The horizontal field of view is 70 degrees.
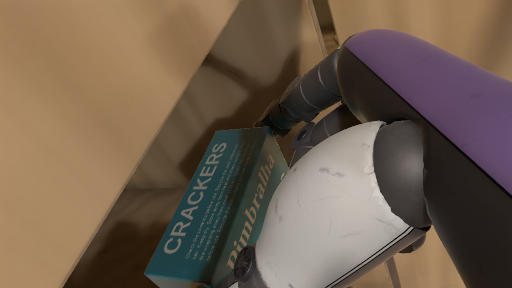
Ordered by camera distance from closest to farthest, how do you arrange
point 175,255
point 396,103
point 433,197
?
point 433,197
point 396,103
point 175,255

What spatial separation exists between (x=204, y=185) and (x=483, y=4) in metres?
0.252

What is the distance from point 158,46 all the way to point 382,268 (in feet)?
1.912

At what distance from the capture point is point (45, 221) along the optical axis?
68 mm

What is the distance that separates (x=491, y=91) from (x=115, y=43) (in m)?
0.107

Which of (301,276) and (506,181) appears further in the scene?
(301,276)

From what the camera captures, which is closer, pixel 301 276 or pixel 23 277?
pixel 23 277

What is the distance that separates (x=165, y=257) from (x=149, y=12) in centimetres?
19.0

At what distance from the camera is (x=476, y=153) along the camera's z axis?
9.7 centimetres

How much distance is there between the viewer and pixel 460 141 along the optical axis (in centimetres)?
10.3

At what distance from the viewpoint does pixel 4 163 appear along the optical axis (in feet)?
0.205

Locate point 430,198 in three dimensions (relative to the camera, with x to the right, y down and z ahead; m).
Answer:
(0.052, 0.016, 0.109)

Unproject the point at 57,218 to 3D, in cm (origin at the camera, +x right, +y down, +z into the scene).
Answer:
(-3.8, 1.4, 7.0)

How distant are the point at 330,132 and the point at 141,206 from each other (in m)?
0.400

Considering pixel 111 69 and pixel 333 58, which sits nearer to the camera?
pixel 111 69

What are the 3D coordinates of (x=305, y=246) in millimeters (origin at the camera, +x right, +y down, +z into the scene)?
(19, 39, 138)

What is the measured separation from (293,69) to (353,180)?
0.243 meters

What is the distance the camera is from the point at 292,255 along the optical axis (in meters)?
0.143

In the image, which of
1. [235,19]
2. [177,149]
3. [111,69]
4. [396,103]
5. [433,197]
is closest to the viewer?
[111,69]

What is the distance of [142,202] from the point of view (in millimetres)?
574

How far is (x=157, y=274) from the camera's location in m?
0.240

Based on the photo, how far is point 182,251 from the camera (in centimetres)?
24.6

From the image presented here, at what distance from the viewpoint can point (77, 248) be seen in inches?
2.90
